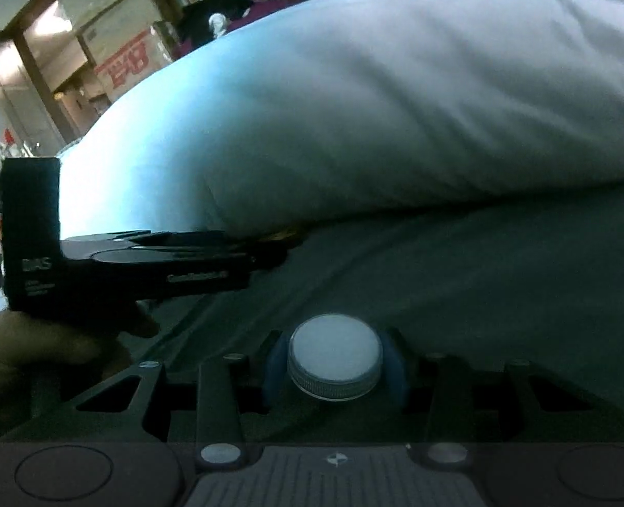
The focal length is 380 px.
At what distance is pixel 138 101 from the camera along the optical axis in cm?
39.1

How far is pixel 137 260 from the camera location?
19.9 cm

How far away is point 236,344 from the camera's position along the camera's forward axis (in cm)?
19.5

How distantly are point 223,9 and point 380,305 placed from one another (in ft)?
5.380

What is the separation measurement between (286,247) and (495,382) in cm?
19.2

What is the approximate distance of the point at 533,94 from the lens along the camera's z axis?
0.175 meters

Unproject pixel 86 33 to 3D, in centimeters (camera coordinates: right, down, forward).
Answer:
(-111.1, -104.2, 141.2)

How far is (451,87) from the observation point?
0.204 metres

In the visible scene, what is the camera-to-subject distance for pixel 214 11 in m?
1.372

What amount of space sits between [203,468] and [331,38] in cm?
28.9

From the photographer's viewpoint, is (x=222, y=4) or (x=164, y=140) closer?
(x=164, y=140)

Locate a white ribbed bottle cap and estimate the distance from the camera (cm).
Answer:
[334,352], 12.4 cm

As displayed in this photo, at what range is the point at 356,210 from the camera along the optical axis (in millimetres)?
256

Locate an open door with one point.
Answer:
(8,80)

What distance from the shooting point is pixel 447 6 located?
21.5cm

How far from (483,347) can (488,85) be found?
0.501 feet

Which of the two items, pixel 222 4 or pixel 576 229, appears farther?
pixel 222 4

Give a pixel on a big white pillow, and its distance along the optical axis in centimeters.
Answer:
(379, 99), 23.2 centimeters

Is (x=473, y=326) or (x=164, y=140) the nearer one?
(x=473, y=326)

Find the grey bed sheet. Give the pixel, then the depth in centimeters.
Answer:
(534, 281), 13.1 centimeters

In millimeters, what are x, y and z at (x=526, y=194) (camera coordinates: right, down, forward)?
(115, -32, 184)
